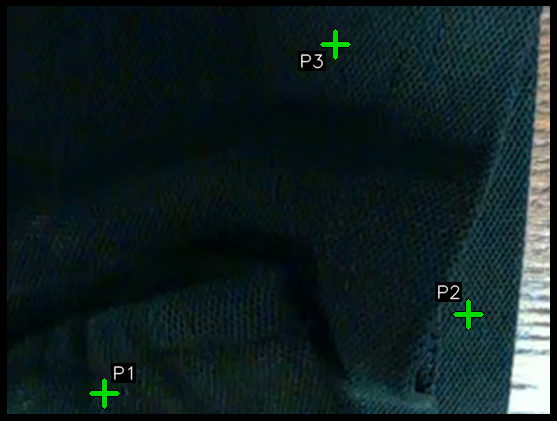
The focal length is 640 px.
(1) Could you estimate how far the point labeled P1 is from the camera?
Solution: approx. 12.2 centimeters
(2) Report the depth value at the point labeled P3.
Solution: approx. 10.3 centimeters
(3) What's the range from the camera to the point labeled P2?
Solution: approx. 10.9 centimeters
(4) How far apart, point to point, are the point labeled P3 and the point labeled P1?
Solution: approx. 7.7 centimeters
